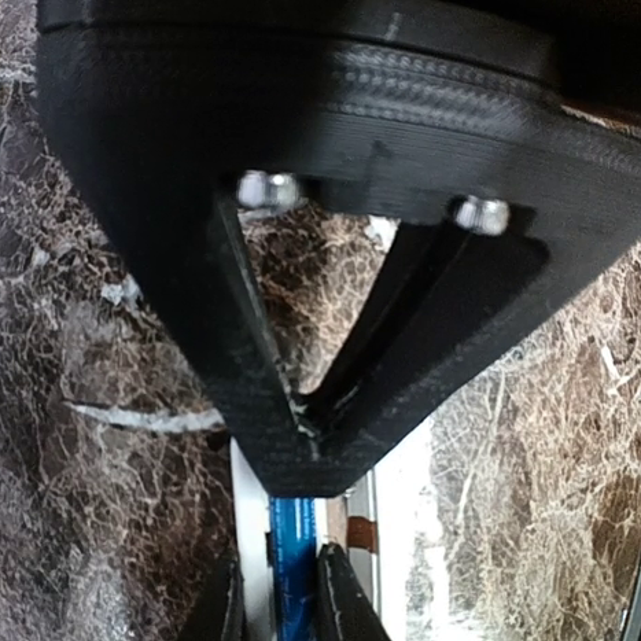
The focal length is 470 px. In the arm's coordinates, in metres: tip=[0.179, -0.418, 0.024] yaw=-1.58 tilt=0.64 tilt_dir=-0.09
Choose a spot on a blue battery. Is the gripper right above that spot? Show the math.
Blue battery: pixel (291, 515)
Spot straight below the gripper: (281, 567)
Gap right in the image ≈ 0.002 m
Gap up in the image ≈ 0.013 m
Image right, in the arm's axes = (cos(yaw), sin(yaw)) = (cos(-1.58), sin(-1.58)) = (-0.009, -1.000)
Image up, in the arm's axes = (-sin(yaw), cos(yaw)) = (1.000, -0.009)
Move = gap right * image right + gap up * image up = 0.002 * (-0.009, -1.000) + 0.013 * (1.000, -0.009) = (0.013, -0.002) m
Goal = tip + move = (0.179, -0.418) + (0.013, -0.002) = (0.192, -0.420) m
Distance to move = sqrt(0.013^2 + (-0.002)^2) = 0.013 m
Lined up (within 0.02 m)? 0.013 < 0.02, so yes
